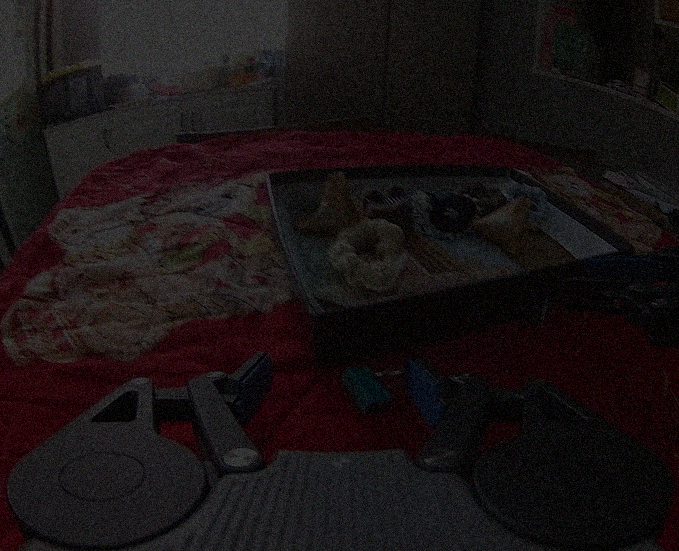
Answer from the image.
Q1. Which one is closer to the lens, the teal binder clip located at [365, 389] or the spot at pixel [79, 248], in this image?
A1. the teal binder clip located at [365, 389]

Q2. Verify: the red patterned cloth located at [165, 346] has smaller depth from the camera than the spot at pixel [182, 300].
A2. yes

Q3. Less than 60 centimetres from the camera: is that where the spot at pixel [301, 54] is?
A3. no

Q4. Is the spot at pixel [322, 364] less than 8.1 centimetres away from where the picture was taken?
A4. no

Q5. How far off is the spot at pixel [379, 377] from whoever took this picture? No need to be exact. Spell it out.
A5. eighteen centimetres

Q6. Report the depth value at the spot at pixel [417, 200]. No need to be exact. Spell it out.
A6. thirty centimetres

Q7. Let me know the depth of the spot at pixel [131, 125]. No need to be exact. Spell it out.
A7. one hundred forty-two centimetres

